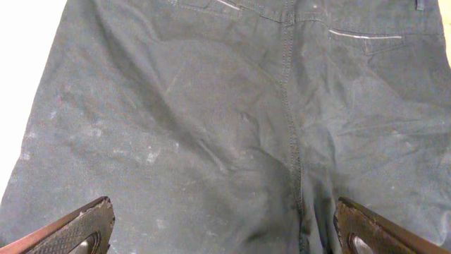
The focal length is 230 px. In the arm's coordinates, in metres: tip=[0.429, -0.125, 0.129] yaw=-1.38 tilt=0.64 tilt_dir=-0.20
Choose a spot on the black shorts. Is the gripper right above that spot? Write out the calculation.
Black shorts: pixel (230, 111)
Going straight down, the gripper lands at: (186, 177)
Offset right in the image ≈ 0.046 m
Offset up in the image ≈ 0.070 m
Image right, in the arm's axes = (cos(yaw), sin(yaw)) = (cos(-1.38), sin(-1.38)) = (0.190, -0.982)
Image up, in the arm's axes = (-sin(yaw), cos(yaw)) = (0.982, 0.190)
Move = offset right * image right + offset up * image up = 0.046 * (0.190, -0.982) + 0.070 * (0.982, 0.190) = (0.077, -0.032) m
Goal = tip + move = (0.429, -0.125) + (0.077, -0.032) = (0.506, -0.157) m
Distance to move = sqrt(0.077^2 + (-0.032)^2) = 0.083 m
Lined up (within 0.02 m)? 0.083 >= 0.02, so no
